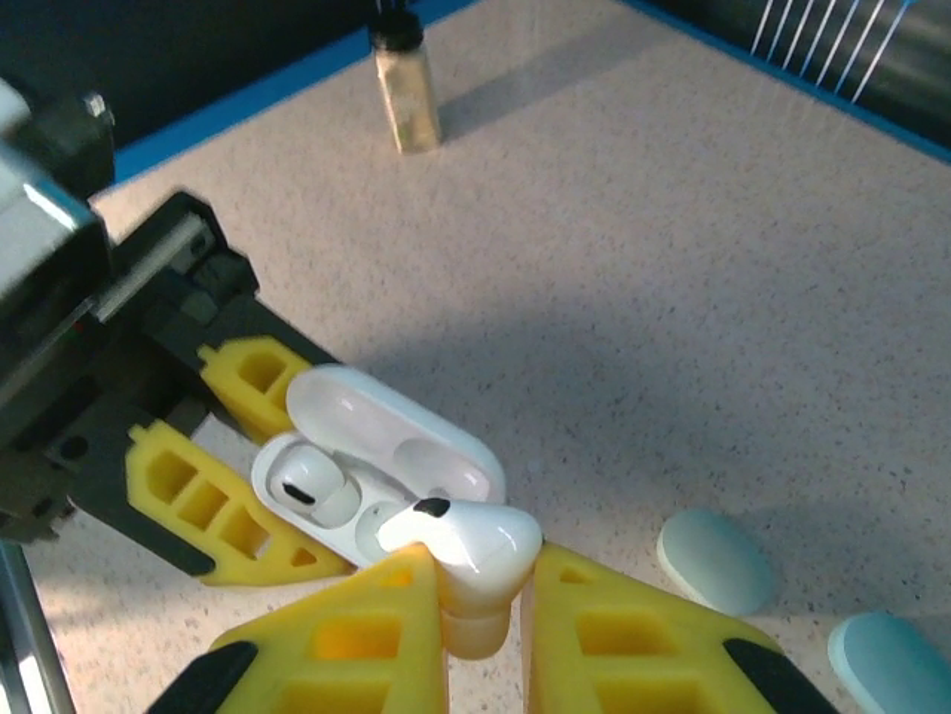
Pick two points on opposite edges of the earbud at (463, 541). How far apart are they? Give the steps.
Actual size ≈ 2.1 cm
Opposite edges: (436, 498), (510, 613)
Size in pixels = √((510 − 436)² + (613 − 498)²) = 137 px
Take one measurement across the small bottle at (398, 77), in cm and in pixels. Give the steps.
Actual size ≈ 4.1 cm
Opposite edges: (380, 81), (430, 72)
Size in pixels = √((430 − 380)² + (81 − 72)²) = 51 px
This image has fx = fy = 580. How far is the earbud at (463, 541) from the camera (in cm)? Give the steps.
Distance = focal length × actual size ÷ size in pixels = 580 × 2.1 ÷ 137 = 8.9 cm
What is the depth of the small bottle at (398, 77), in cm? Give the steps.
Distance = focal length × actual size ÷ size in pixels = 580 × 4.1 ÷ 51 = 46.6 cm
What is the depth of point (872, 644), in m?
0.28
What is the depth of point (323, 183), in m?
0.52
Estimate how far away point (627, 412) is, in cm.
37.6
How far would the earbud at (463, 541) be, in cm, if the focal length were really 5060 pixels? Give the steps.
Distance = focal length × actual size ÷ size in pixels = 5060 × 2.1 ÷ 137 = 77.6 cm
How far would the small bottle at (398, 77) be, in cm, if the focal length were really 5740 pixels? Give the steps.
Distance = focal length × actual size ÷ size in pixels = 5740 × 4.1 ÷ 51 = 461.5 cm
